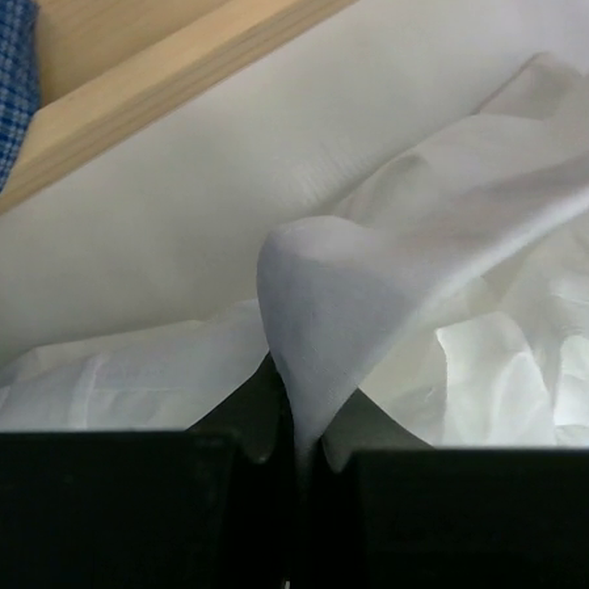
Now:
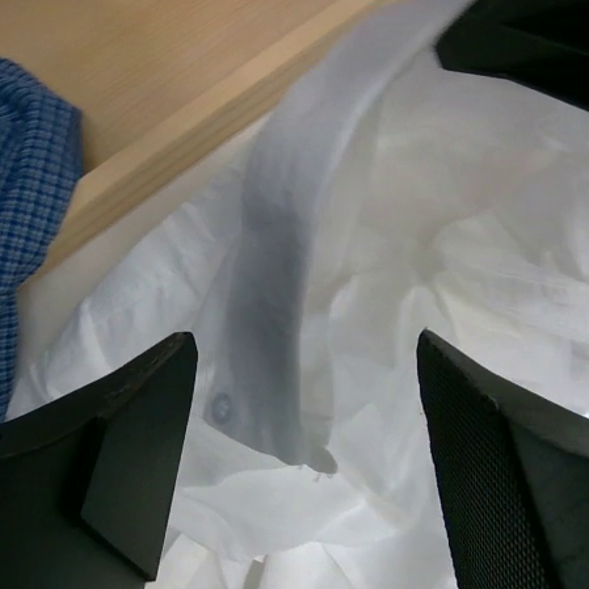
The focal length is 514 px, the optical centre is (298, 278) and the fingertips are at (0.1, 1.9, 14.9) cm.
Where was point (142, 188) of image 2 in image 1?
[120, 129]
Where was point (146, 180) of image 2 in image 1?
[127, 120]
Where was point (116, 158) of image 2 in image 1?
[91, 86]
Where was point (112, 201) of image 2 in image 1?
[79, 145]
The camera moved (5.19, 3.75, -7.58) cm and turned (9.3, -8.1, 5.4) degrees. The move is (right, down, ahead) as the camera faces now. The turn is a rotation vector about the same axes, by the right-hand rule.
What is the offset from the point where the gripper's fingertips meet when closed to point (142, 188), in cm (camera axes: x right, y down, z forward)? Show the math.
Same point in image 1: (120, 129)
Lens distortion: small
Without the rotation = (120, 129) rotated by (-9.3, 8.1, -5.4) degrees = (194, 233)
Disparity in x = 194 − 142 = 52 px
Pixels from centre = 194 − 298 = -104 px
Depth = (focal length × move right − pixels from centre × move ahead) ÷ disparity = (514 × 5.19 − (-104) × (-7.58)) ÷ 52 = (2667.66 − 788.32) ÷ 52 = 1879.34 ÷ 52 = 36.1 cm
Right of the camera = (x − centre x) × depth ÷ focal length = (142 − 298) × 36.1 ÷ 514 = -11.0 cm
Down from the camera = (y − centre y) × depth ÷ focal length = (188 − 278) × 36.1 ÷ 514 = -6.3 cm
From the fingertips = (right, down, depth) − fingertips = (-11.0, -6.3, 36.1) − (0.1, 1.9, 14.9) = (-11.1, -8.2, 21.2) cm
Between the fingers? no
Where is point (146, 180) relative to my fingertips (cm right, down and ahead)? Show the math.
Same point in image 1: (127, 120)
Lens distortion: small
Without the rotation = (127, 120) rotated by (-9.3, 8.1, -5.4) degrees = (200, 224)
Disparity in x = 200 − 146 = 54 px
Pixels from centre = 200 − 298 = -98 px
Depth = (focal length × move right − pixels from centre × move ahead) ÷ disparity = (514 × 5.19 − (-98) × (-7.58)) ÷ 54 = (2667.66 − 742.84) ÷ 54 = 1924.82 ÷ 54 = 35.6 cm
Right of the camera = (x − centre x) × depth ÷ focal length = (146 − 298) × 35.6 ÷ 514 = -10.5 cm
Down from the camera = (y − centre y) × depth ÷ focal length = (180 − 278) × 35.6 ÷ 514 = -6.8 cm
From the fingertips = (right, down, depth) − fingertips = (-10.5, -6.8, 35.6) − (0.1, 1.9, 14.9) = (-10.6, -8.7, 20.7) cm
Between the fingers? no
